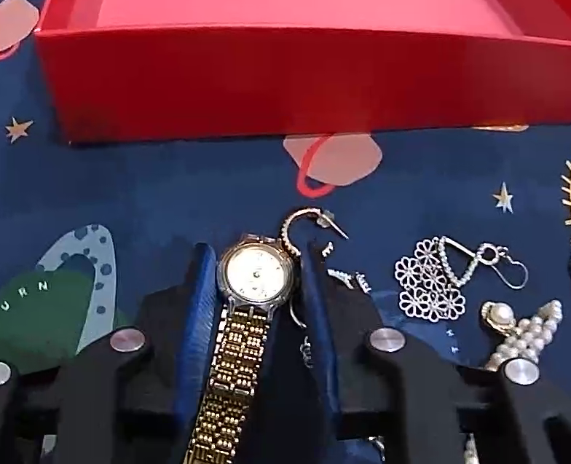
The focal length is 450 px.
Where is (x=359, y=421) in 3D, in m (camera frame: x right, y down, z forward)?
(0.013, 0.034, 0.074)

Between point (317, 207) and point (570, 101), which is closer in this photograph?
point (317, 207)

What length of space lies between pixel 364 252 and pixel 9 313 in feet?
0.360

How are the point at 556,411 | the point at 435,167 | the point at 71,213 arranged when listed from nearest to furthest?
1. the point at 556,411
2. the point at 71,213
3. the point at 435,167

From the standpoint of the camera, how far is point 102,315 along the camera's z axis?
11.9cm

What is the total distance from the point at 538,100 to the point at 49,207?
191 mm

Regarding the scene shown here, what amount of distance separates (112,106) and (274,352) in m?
0.087

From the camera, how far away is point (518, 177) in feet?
0.537

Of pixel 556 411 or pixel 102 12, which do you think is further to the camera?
pixel 102 12

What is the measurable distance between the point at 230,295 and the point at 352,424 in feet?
0.186

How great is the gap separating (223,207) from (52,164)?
6.1 centimetres

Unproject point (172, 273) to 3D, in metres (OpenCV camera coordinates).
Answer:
(-0.032, 0.013, 0.128)

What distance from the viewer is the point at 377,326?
0.094 meters

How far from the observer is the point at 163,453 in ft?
0.346

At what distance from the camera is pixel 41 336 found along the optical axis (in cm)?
11.2

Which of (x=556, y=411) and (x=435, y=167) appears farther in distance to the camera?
(x=435, y=167)

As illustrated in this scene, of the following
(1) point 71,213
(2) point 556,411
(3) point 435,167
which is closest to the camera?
(2) point 556,411

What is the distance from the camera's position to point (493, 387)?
0.076 meters

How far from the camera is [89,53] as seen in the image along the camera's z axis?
106 millimetres

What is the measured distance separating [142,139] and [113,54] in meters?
0.039

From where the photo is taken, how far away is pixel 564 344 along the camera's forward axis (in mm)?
136

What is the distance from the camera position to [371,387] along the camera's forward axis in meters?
0.078

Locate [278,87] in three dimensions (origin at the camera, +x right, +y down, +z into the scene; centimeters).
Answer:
(-0.2, -4.3, 13.1)
